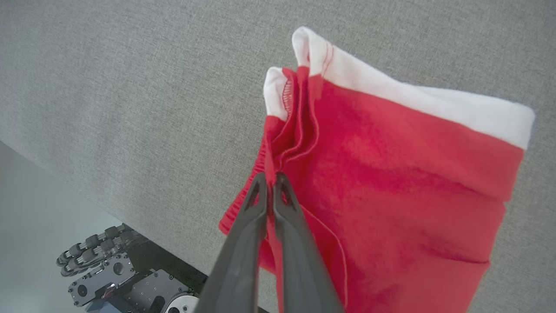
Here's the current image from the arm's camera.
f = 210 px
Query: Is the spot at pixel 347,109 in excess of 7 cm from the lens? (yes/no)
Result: Yes
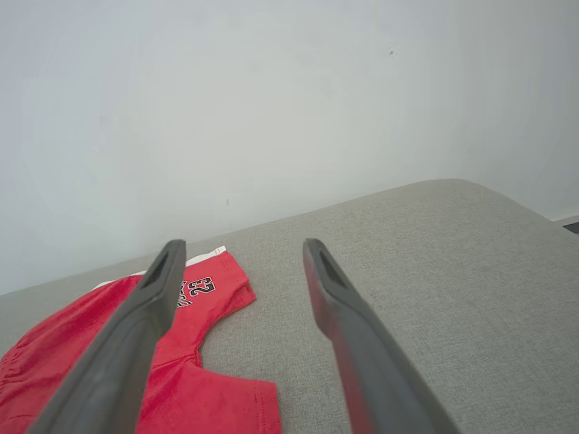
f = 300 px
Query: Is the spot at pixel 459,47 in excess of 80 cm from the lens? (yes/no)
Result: No
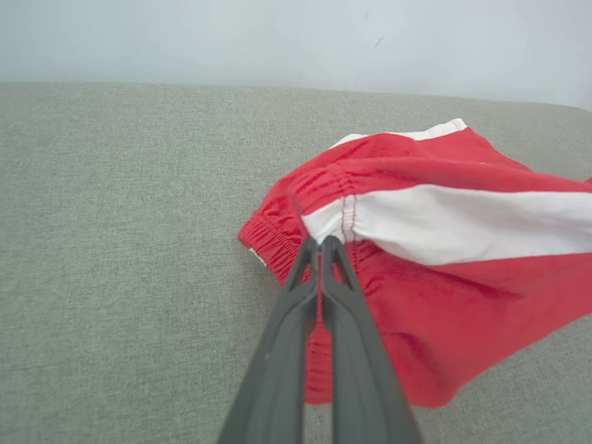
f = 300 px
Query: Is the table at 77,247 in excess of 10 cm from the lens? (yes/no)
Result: Yes
